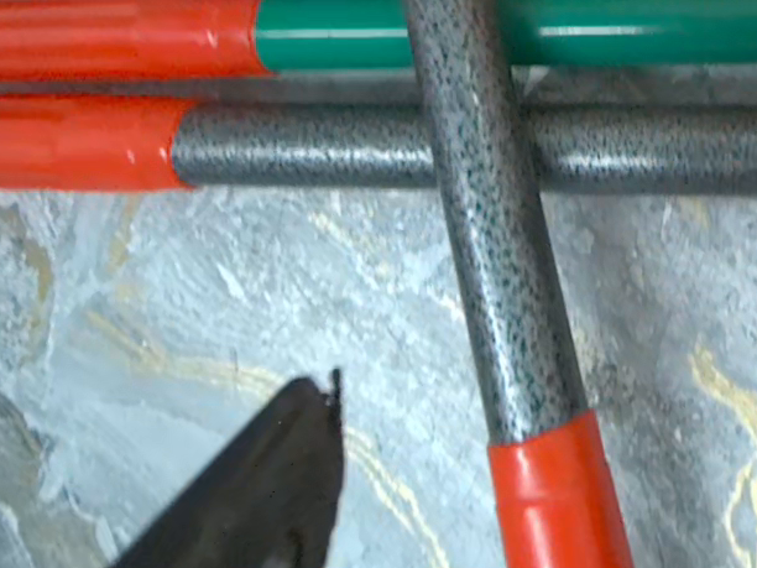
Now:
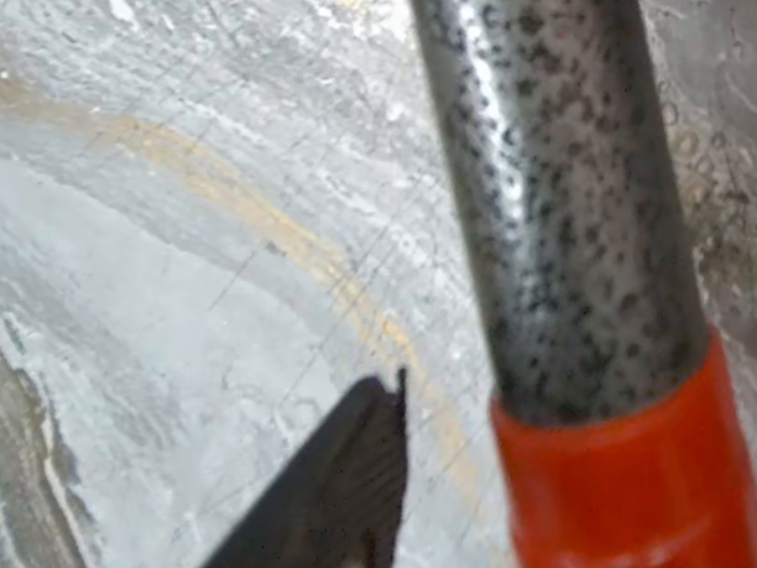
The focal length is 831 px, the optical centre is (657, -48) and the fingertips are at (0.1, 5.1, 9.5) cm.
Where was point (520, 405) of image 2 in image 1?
[505, 432]
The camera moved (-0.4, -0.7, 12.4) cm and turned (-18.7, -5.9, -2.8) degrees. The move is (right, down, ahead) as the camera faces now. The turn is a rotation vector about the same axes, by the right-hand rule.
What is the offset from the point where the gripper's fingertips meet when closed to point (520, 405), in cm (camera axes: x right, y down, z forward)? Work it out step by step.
Match in image 1: (505, 432)
Lens distortion: small, but non-square pixels can throw off triangulation
Depth by eye ≈ 7.9 cm
Right of the camera ≈ -1.3 cm
Down from the camera ≈ 4.0 cm
From the fingertips = (right, down, depth) - fingertips = (-1.3, 4.0, 7.9) - (0.1, 5.1, 9.5) = (-1.4, -1.1, -1.6) cm
Would closing now pinch that exact spot? maybe
